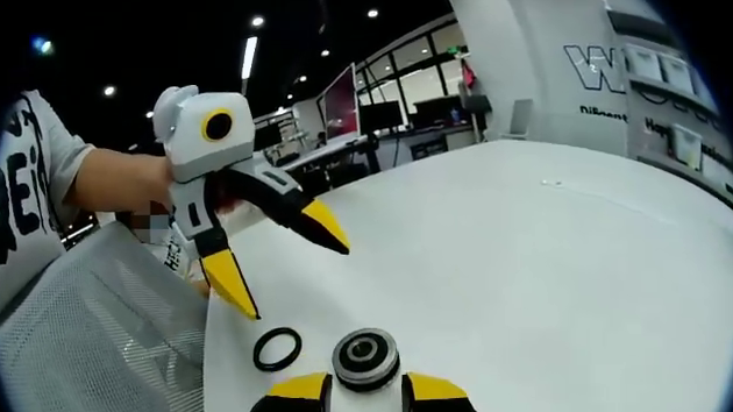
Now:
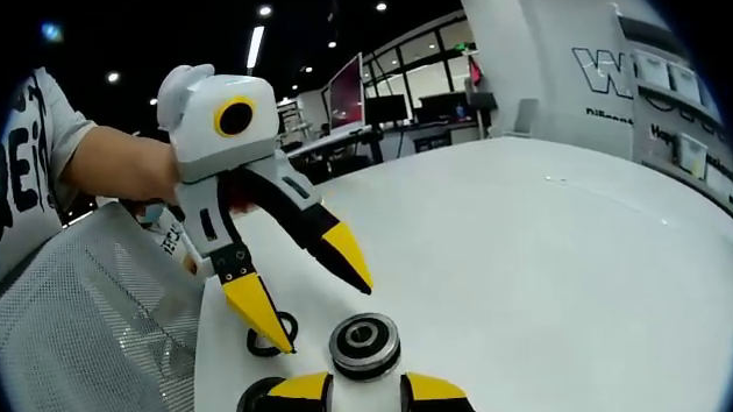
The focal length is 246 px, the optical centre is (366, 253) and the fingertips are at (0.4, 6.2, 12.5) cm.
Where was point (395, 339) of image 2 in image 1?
[393, 352]
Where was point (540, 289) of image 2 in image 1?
[535, 295]
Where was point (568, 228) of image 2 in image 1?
[564, 232]
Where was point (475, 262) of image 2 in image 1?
[471, 271]
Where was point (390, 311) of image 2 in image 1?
[387, 322]
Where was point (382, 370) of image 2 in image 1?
[383, 383]
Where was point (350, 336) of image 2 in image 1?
[352, 351]
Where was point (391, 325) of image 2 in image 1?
[390, 339]
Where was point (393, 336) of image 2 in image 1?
[392, 350]
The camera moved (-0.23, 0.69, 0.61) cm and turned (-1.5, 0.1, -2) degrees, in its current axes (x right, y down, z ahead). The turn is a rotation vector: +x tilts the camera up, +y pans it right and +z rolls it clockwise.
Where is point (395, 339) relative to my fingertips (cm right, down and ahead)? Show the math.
Match in image 1: (393, 352)
Lens distortion: small
With the camera's turn undone = (393, 352) rotated by (1.5, -0.1, 2) degrees = (389, 345)
Shift in x = 389 - 395 = -6 px, too small to triangulate
Depth ≈ 13.4 cm
Right of the camera ≈ 1.6 cm
Down from the camera ≈ 4.9 cm
From the fingertips = (right, down, depth) - fingertips = (1.6, 4.9, 13.4) - (0.4, 6.2, 12.5) = (1.2, -1.3, 0.9) cm
Is that point where the fingertips would close? maybe
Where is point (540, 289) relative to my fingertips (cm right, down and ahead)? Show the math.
Match in image 1: (535, 295)
Lens distortion: too large to triangulate
Depth ≈ 15.6 cm
Right of the camera ≈ 13.5 cm
Down from the camera ≈ 2.8 cm
From the fingertips = (right, down, depth) - fingertips = (13.5, 2.8, 15.6) - (0.4, 6.2, 12.5) = (13.1, -3.4, 3.1) cm
Is that point where the fingertips would close? no
